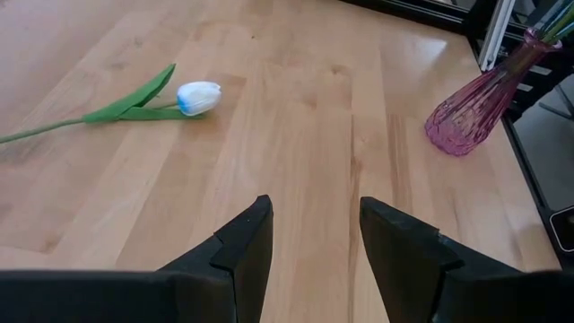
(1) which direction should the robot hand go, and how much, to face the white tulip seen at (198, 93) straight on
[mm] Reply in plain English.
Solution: For the TCP to aim directly at the white tulip seen at (198, 93), the required in-plane correction is 104 mm left and 23 mm up.
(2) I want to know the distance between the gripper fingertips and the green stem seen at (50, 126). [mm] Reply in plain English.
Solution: Straight-line range from the fingertips to the green stem seen at (50, 126): 296 mm.
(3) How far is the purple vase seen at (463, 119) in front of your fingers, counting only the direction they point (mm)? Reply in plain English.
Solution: The axial distance from the jaws to the purple vase seen at (463, 119) is 240 mm.
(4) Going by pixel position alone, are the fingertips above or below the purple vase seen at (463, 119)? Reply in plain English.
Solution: In the image, the fingertips are below the purple vase seen at (463, 119).
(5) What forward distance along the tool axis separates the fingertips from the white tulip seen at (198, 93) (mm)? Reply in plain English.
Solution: Along where the gripper points, the separation between its tips and the white tulip seen at (198, 93) is 207 mm.
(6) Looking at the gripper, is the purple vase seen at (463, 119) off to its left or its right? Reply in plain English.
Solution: With the gripper as reference, the purple vase seen at (463, 119) sits to the right.
